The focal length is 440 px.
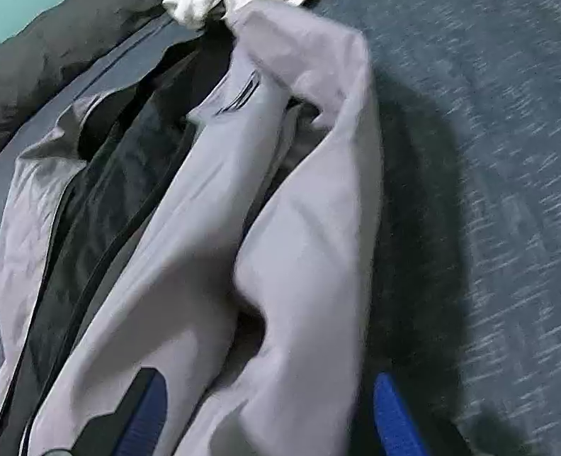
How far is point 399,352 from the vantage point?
0.18 metres

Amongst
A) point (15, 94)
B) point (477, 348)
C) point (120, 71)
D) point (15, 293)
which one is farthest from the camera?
point (15, 94)

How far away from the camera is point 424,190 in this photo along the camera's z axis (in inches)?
9.18

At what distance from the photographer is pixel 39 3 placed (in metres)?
1.09

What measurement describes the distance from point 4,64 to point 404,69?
113.2 cm

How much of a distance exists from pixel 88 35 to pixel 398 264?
1.00 m

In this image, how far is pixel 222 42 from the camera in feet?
1.49

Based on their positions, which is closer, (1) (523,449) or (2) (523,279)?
(1) (523,449)

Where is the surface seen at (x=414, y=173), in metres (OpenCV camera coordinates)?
(0.078, -0.033, 0.245)

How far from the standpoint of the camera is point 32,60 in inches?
37.47

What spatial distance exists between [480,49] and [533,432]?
0.864 feet

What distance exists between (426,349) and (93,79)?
36.97 inches

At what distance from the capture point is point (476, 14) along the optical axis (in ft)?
1.01

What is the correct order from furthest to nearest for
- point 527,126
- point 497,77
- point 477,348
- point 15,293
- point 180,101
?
point 180,101 → point 15,293 → point 497,77 → point 527,126 → point 477,348

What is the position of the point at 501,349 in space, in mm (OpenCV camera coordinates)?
(93, 49, 160)

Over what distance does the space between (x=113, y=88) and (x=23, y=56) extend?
18.64 inches

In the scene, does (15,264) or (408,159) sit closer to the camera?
(408,159)

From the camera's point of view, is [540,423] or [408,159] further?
[408,159]

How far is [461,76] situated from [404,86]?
45 millimetres

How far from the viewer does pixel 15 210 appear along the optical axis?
36.5cm

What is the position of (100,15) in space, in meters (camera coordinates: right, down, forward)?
(-0.426, -0.521, 0.894)

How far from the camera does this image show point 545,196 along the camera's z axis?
18.8cm

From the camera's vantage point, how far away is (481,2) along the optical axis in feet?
1.03
